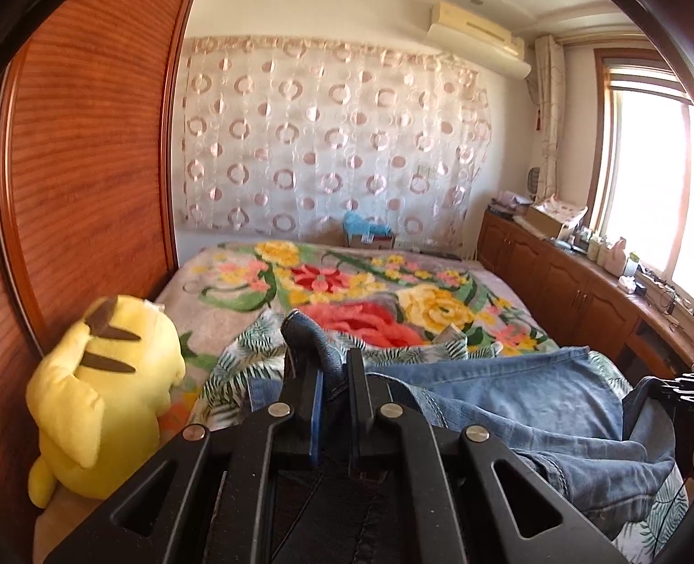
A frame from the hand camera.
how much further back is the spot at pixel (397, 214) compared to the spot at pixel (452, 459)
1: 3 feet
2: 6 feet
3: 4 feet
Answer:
2
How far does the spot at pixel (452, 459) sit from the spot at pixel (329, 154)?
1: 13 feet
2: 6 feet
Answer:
2
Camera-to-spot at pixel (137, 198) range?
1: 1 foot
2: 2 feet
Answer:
2
